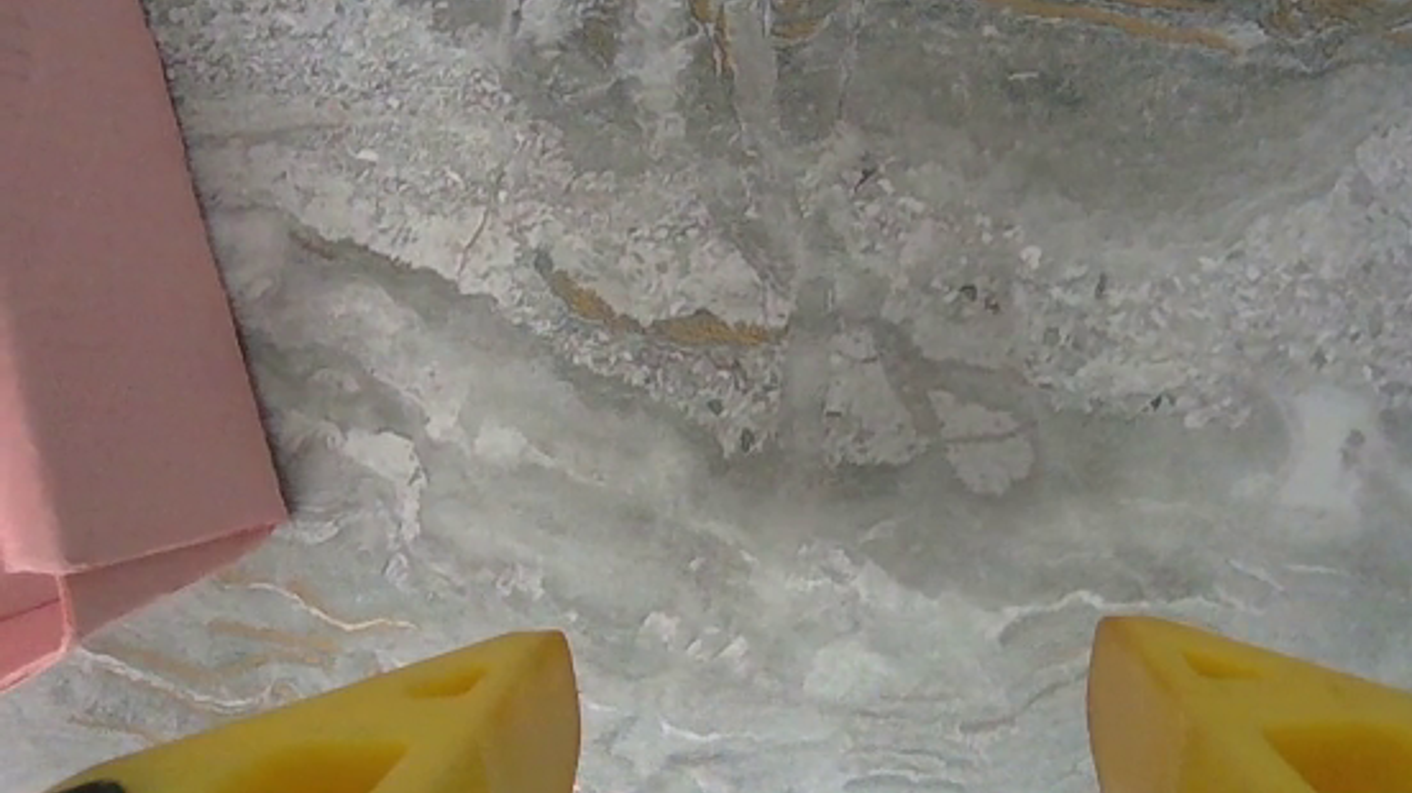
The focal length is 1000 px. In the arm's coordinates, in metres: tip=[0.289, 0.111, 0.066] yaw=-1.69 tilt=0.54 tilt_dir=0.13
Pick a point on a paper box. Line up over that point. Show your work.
Paper box: at (139, 484)
Going straight down, the gripper lands at: (884, 570)
Error right in the picture: about -0.094 m
Error up in the picture: about 0.016 m
Picture right, in the arm's axes = (cos(yaw), sin(yaw)) = (cos(-1.69), sin(-1.69)) = (-0.119, -0.993)
Picture up, in the arm's axes = (-sin(yaw), cos(yaw)) = (0.993, -0.119)
Move = error right * picture right + error up * picture up = -0.094 * (-0.119, -0.993) + 0.016 * (0.993, -0.119) = (0.027, 0.091) m
New position = tip + move = (0.289, 0.111) + (0.027, 0.091) = (0.316, 0.202) m
Length of the move = sqrt(0.027^2 + 0.091^2) = 0.095 m
Lined up before moving (within 0.02 m)? 0.095 >= 0.02, so no
